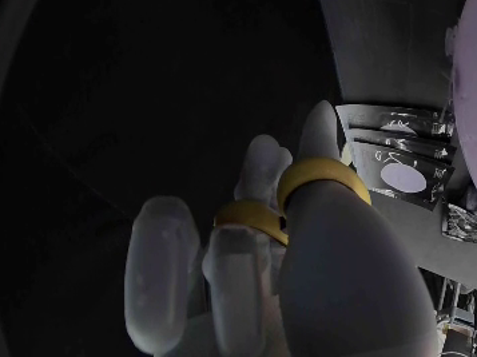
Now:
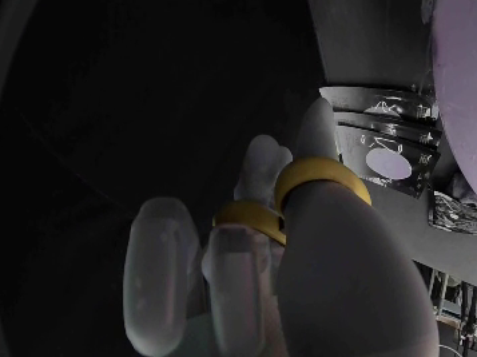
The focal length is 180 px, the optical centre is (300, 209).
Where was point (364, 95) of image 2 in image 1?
[380, 113]
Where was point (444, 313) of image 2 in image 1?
[456, 321]
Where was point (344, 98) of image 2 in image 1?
[360, 115]
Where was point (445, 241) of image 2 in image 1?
[458, 251]
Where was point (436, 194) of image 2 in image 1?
[450, 207]
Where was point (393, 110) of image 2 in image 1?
[409, 127]
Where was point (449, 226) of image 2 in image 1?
[462, 237]
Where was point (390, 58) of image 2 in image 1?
[407, 77]
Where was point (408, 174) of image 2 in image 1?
[422, 187]
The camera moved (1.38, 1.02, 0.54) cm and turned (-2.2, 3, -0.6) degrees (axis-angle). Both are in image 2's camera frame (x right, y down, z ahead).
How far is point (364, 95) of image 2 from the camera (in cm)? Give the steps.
In image 1: (380, 113)
Lens distortion: too large to triangulate
Depth: about 22.0 cm
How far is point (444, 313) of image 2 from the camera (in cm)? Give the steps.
In image 1: (456, 321)
Lens distortion: too large to triangulate
Depth: about 87.2 cm
